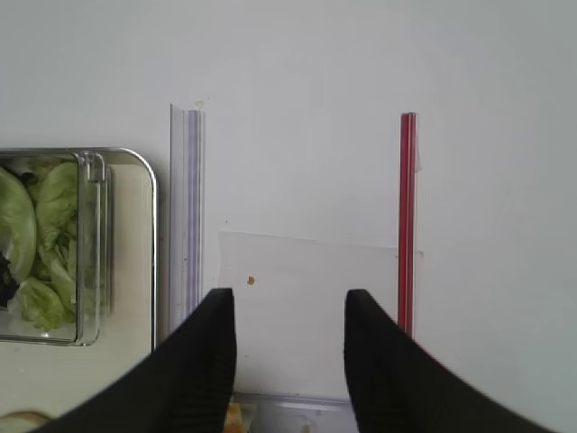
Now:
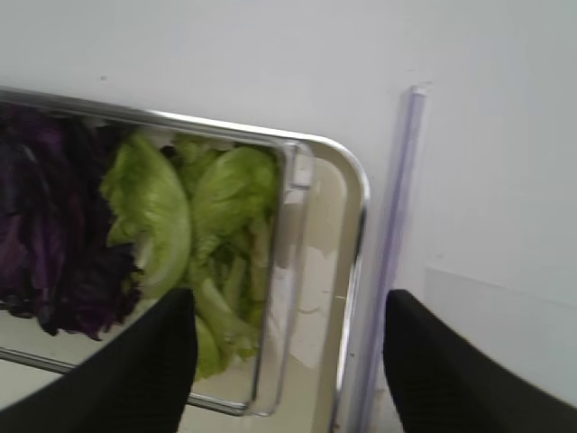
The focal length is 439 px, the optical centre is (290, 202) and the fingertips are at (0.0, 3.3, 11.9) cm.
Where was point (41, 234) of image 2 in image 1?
out of view
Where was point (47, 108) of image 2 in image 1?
out of view
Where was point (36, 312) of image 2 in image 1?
out of view
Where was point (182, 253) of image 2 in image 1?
[31, 243]
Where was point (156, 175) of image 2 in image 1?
[10, 191]
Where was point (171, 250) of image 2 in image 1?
[24, 242]
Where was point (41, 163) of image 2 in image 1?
out of view
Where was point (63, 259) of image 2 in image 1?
out of view
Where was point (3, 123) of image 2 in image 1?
out of view
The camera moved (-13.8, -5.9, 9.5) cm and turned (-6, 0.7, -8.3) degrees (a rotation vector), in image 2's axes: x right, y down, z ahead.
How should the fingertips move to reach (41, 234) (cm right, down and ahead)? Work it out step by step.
Match in image 1: out of view, so can't triangulate
Estimated depth ≈ 24.3 cm
Right of the camera = (x − centre x) × depth ÷ focal length = (41 − 290) × 24.3 ÷ 439 = -13.8 cm
Down from the camera = (y − centre y) × depth ÷ focal length = (234 − 202) × 24.3 ÷ 439 = 1.8 cm
From the fingertips = (right, down, depth) − fingertips = (-13.8, 1.8, 24.3) − (0.0, 3.3, 11.9) = (-13.8, -1.5, 12.4) cm
Would closing now pinch that exact spot? no
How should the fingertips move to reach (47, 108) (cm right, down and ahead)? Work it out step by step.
Match in image 1: out of view, so can't triangulate
Estimated depth ≈ 23.7 cm
Right of the camera = (x − centre x) × depth ÷ focal length = (47 − 290) × 23.7 ÷ 439 = -13.1 cm
Down from the camera = (y − centre y) × depth ÷ focal length = (108 − 202) × 23.7 ÷ 439 = -5.1 cm
From the fingertips = (right, down, depth) − fingertips = (-13.1, -5.1, 23.7) − (0.0, 3.3, 11.9) = (-13.1, -8.4, 11.8) cm
Would closing now pinch that exact spot? no
